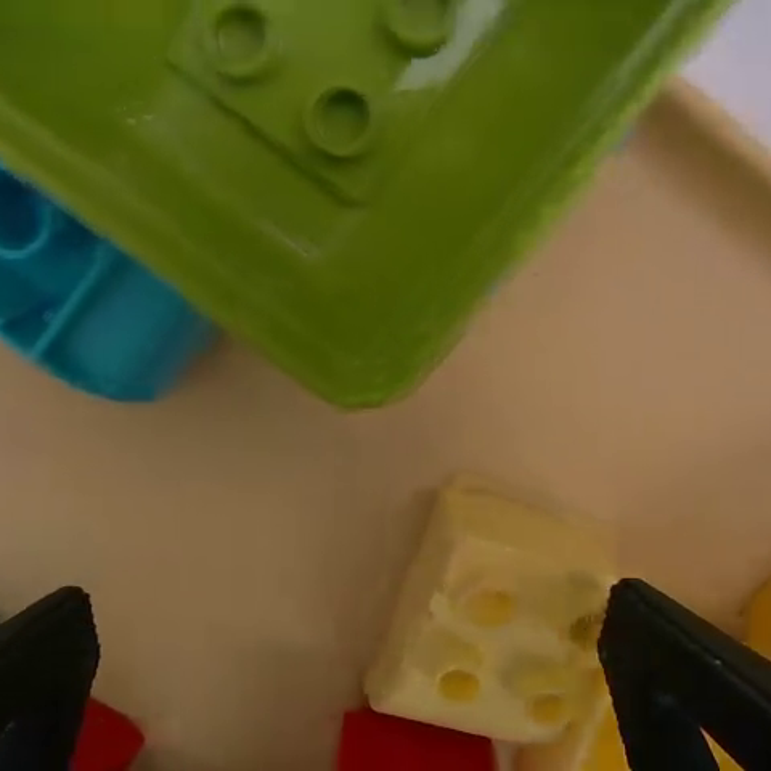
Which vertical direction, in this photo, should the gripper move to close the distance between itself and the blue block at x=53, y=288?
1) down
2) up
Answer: 2)
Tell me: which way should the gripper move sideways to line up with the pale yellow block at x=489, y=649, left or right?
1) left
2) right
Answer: 2)
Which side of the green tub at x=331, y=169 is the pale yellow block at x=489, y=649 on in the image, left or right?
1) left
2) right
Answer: 2)
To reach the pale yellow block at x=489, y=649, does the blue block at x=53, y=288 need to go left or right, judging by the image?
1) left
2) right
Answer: 2)
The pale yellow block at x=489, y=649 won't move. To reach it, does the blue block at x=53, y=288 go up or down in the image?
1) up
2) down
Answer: 2)
